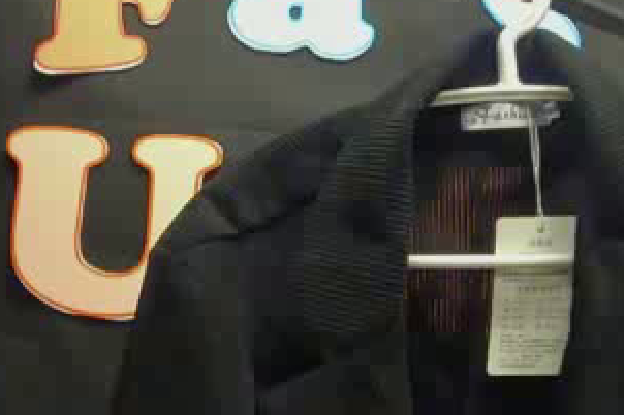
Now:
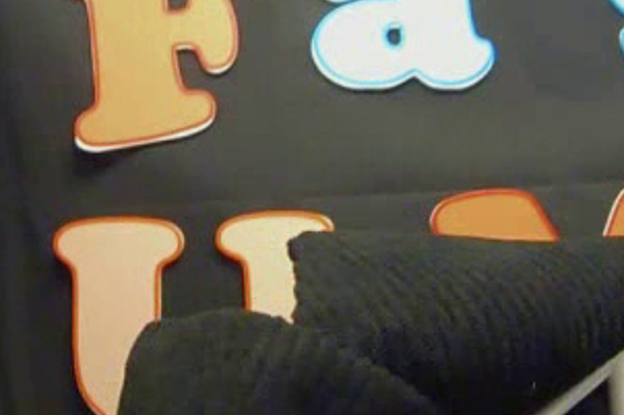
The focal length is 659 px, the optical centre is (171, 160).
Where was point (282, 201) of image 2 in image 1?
[188, 128]
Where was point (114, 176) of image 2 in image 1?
[60, 95]
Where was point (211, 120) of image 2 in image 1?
[142, 60]
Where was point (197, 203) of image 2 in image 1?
[122, 122]
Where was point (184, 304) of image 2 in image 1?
[104, 198]
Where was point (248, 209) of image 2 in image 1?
[161, 131]
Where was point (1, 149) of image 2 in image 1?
out of view
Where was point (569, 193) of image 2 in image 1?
hidden
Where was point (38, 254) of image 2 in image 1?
out of view
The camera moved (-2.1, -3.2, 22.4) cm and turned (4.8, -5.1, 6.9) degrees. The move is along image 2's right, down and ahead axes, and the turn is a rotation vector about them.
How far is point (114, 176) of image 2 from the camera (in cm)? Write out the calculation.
Match in image 1: (60, 95)
Lens distortion: too large to triangulate
Depth by eye ≈ 79.5 cm
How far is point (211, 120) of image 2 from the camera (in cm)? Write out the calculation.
Match in image 1: (142, 60)
Lens distortion: too large to triangulate
Depth by eye ≈ 79.3 cm
